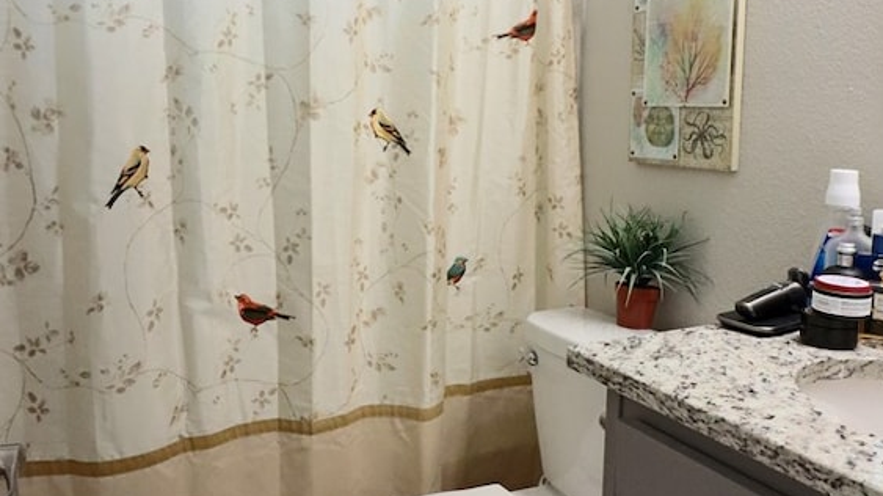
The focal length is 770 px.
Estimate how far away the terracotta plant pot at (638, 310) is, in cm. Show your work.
Edges: (637, 285), (637, 331)
Physical size ≈ 9.3 cm
Size in pixels = 331 - 285 = 46 px
Distance = focal length · physical size / size in pixels = 770 · 9.3 / 46 = 155.7 cm
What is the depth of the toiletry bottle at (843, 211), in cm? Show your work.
Edges: (840, 168), (821, 271)
Physical size ≈ 15.8 cm
Size in pixels = √((840 - 821)² + (271 - 168)²) = 105 px
Distance = focal length · physical size / size in pixels = 770 · 15.8 / 105 = 115.9 cm
